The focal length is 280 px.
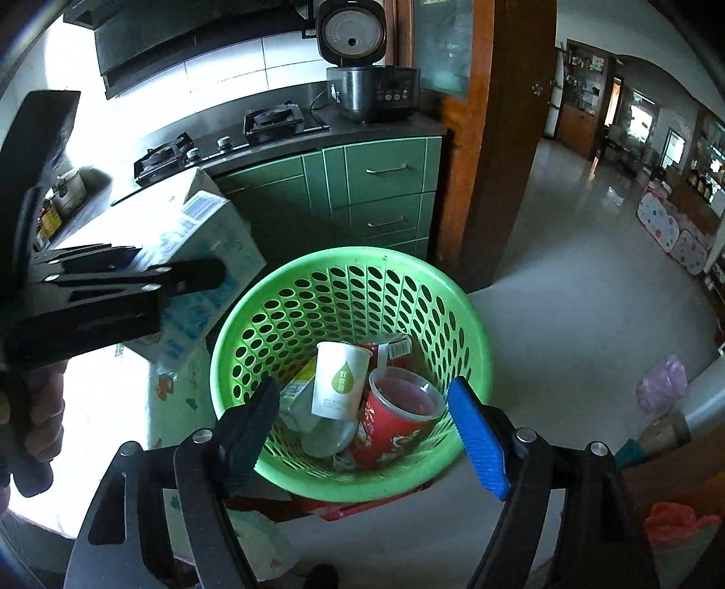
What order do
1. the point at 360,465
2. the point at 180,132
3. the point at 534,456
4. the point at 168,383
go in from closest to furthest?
the point at 534,456
the point at 168,383
the point at 360,465
the point at 180,132

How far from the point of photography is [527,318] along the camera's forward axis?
1.174 m

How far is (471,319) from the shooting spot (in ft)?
0.866

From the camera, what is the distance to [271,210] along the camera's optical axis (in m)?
0.773

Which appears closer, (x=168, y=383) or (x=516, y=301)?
(x=168, y=383)

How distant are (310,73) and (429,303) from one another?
1153 millimetres

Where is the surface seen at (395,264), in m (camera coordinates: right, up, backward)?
(0.040, 0.052, -0.325)

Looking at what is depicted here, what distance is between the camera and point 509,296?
125.9cm

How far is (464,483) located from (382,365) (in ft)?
2.472

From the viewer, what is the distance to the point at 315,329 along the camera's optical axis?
0.392 metres

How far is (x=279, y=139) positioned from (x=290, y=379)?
2.188 ft

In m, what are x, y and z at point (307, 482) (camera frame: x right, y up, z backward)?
(-0.040, -0.130, -0.178)

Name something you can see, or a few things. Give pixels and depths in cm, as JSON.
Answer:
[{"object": "basket", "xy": [471, 317], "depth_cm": 26.3}, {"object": "white paper cup", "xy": [340, 385], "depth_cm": 29.9}, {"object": "red cup", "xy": [394, 426], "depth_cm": 27.1}]

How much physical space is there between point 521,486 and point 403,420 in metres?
0.225

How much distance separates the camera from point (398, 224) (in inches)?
38.71

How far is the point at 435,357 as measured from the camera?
0.348 m

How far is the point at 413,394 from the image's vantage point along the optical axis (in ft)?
1.023

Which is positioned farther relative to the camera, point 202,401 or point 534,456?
point 202,401
